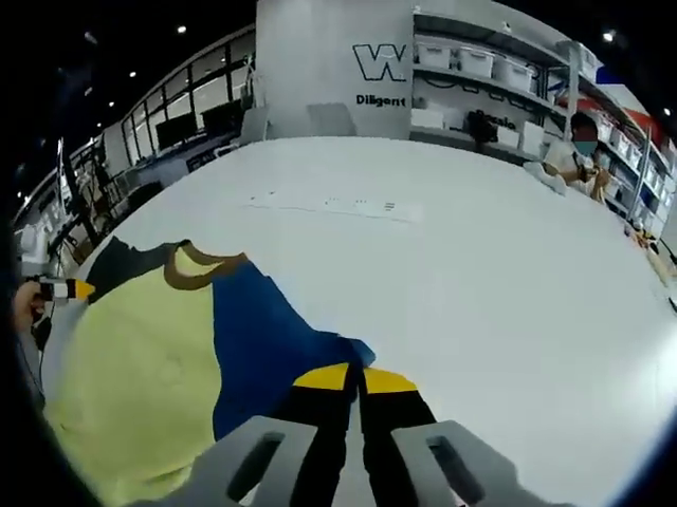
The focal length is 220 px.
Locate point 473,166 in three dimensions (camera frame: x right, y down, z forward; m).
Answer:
(0.340, -0.273, 0.510)

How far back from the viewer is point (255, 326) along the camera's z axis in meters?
0.154

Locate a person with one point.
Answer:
(583, 148)

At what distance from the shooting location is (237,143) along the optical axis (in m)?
1.732

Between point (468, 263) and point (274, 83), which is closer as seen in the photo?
point (468, 263)

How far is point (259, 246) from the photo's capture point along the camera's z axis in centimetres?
24.2

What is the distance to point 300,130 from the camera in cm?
214.6

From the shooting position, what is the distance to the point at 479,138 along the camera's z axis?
4.550 feet

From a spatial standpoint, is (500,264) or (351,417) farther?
(500,264)

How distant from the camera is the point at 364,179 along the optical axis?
0.390m

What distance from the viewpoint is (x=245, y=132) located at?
1.654 meters

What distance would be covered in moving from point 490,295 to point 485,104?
8.300 ft

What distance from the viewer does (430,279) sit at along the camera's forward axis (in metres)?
0.198

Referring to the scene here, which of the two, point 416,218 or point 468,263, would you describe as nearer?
point 468,263

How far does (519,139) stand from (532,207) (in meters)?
1.791

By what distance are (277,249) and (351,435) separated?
0.640 feet

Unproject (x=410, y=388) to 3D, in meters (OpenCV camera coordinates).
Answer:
(0.025, 0.053, 0.081)

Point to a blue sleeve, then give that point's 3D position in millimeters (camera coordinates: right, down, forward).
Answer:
(258, 333), at (-69, 52, 150)

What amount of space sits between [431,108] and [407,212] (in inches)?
73.71
